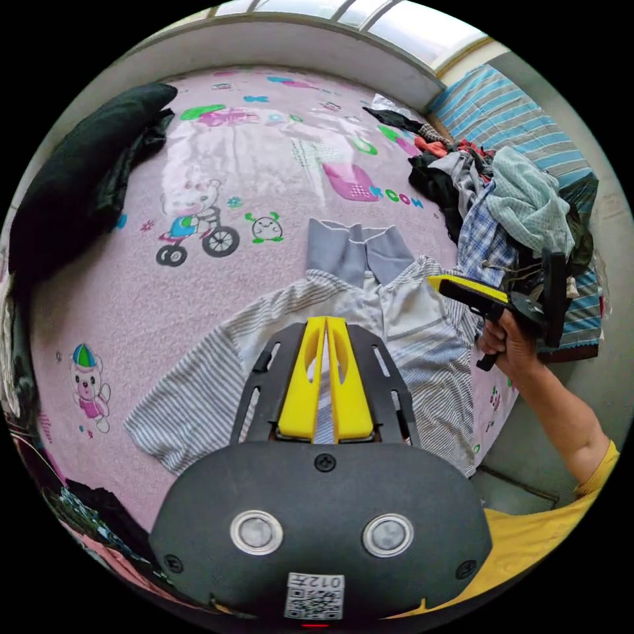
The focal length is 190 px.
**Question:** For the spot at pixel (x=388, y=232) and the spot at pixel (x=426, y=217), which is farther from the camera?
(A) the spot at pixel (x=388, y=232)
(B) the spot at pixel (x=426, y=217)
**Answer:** (B)

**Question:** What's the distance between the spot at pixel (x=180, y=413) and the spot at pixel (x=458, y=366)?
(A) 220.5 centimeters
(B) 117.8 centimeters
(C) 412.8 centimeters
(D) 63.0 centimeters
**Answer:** (D)

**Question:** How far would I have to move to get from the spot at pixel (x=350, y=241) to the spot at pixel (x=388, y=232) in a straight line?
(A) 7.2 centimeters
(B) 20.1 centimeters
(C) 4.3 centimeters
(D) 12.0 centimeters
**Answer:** (D)

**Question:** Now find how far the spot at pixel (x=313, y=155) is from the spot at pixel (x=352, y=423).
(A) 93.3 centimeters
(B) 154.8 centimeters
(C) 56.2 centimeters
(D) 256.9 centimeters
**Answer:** (C)

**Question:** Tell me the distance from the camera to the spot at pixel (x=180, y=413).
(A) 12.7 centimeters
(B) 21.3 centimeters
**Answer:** (B)

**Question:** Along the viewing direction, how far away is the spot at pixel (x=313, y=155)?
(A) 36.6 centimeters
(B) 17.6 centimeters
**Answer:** (A)

